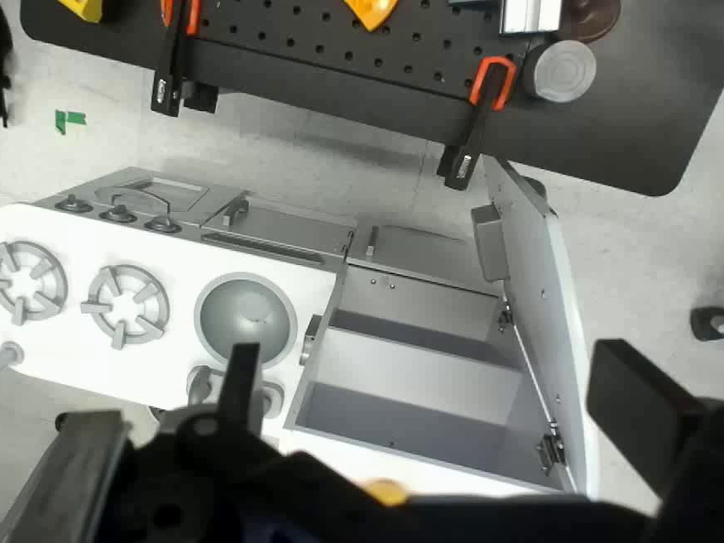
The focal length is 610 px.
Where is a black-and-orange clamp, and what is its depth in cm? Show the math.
Position in the image: (490, 93)
Edge pixels: (450, 187), (504, 56)
Apparent size = √((504 - 450)² + (187 - 56)²) = 142 px
Actual size ≈ 11.1 cm
Depth = focal length × actual size / apparent size = 610 × 11.1 / 142 = 47.7 cm
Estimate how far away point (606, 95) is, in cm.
50.7
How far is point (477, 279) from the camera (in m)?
1.037
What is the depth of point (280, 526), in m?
0.087
